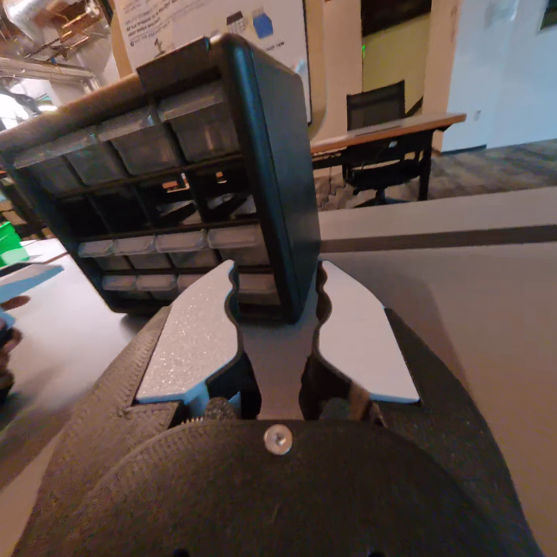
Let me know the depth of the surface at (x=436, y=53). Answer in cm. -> around 357.0 cm
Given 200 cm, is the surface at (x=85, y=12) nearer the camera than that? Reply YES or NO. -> NO
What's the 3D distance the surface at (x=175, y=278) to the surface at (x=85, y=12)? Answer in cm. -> around 521.6 cm
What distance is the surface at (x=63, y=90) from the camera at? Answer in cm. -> around 419.5 cm
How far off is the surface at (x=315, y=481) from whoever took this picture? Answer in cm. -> around 4.4 cm
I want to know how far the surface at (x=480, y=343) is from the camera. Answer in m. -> around 0.179 m
